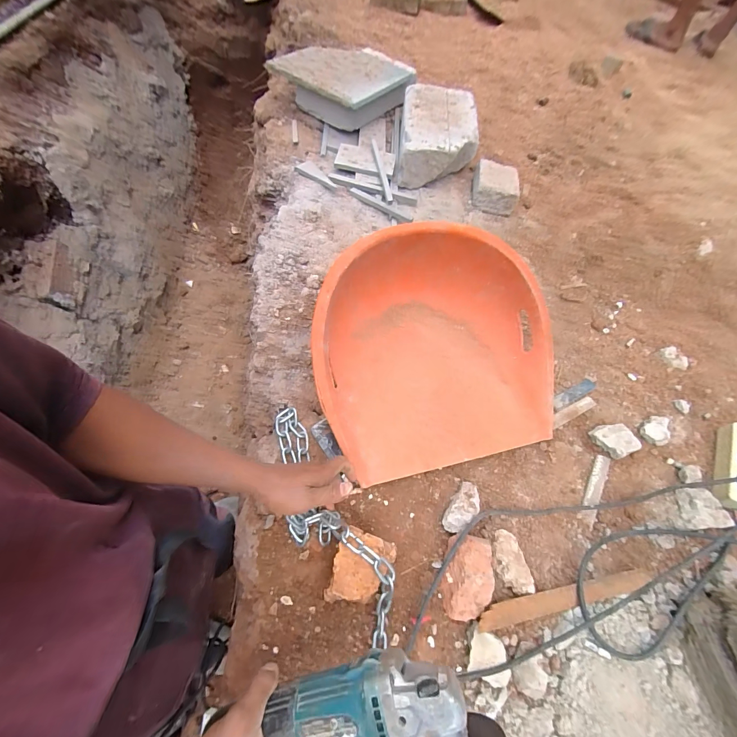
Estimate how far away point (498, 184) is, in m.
0.831
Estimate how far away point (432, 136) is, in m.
0.858
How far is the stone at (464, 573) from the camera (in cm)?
49.3
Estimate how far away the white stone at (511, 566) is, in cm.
51.7
